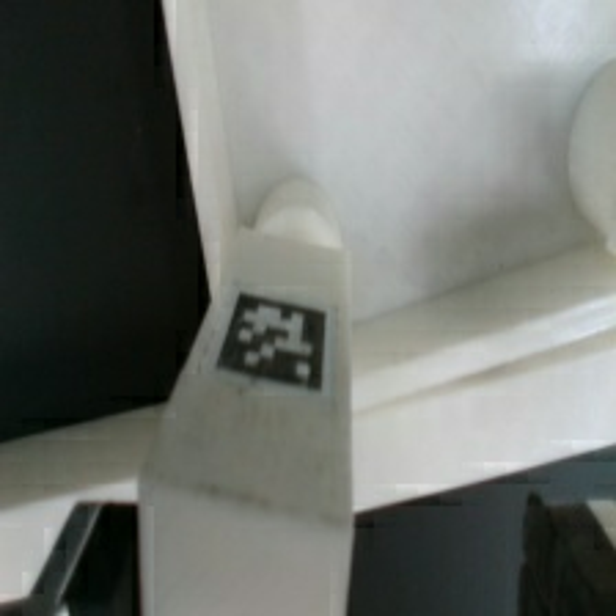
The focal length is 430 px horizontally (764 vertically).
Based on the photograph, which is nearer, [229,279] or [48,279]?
[229,279]

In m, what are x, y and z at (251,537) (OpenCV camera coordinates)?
(-0.009, 0.020, 0.065)

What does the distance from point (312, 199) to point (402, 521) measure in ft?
0.29

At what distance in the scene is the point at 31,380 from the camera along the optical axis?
0.536 feet

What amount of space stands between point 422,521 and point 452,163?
0.278 ft

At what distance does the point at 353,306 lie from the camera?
163 mm

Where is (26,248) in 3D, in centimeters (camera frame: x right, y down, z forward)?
(-10.1, -1.1, 15.4)

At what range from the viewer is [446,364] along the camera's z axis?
140 millimetres

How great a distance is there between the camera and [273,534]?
0.214 feet

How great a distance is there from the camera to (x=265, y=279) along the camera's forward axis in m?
0.10

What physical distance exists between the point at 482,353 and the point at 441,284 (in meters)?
0.03

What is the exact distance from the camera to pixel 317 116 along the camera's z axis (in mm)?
150

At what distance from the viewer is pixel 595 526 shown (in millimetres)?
74

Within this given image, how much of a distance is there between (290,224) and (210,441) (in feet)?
0.23

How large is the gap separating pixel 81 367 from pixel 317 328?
0.365 feet

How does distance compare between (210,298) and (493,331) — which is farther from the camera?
(210,298)

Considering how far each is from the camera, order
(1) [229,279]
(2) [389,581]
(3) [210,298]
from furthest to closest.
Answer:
(2) [389,581] > (3) [210,298] > (1) [229,279]

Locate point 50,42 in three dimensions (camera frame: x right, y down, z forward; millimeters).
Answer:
(-85, -48, 142)

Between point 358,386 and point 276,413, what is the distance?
0.07 metres

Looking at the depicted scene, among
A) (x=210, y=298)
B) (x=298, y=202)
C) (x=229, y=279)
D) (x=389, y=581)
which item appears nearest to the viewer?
(x=229, y=279)

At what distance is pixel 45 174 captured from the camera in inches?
5.90

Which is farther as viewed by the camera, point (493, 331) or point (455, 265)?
point (455, 265)

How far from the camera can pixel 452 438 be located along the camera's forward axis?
0.477 feet
